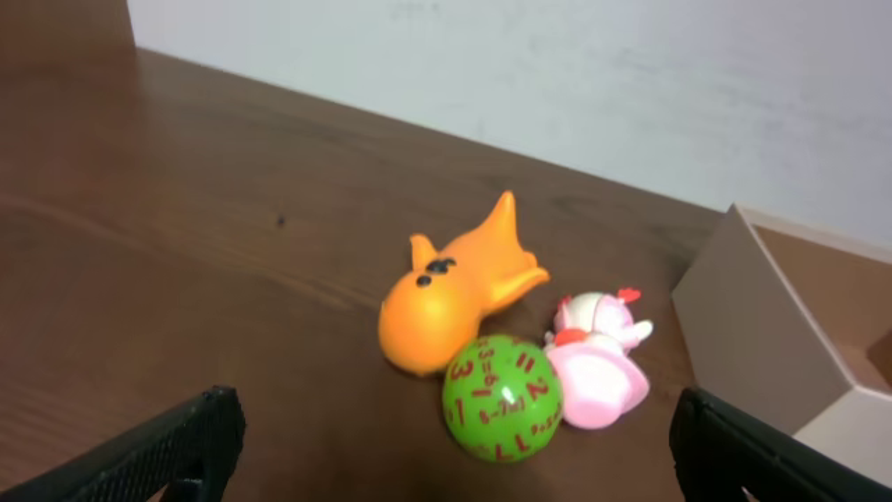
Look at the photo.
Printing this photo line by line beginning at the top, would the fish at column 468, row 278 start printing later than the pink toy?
No.

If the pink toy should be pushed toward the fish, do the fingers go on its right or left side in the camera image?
Right.

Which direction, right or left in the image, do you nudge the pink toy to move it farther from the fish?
Right.

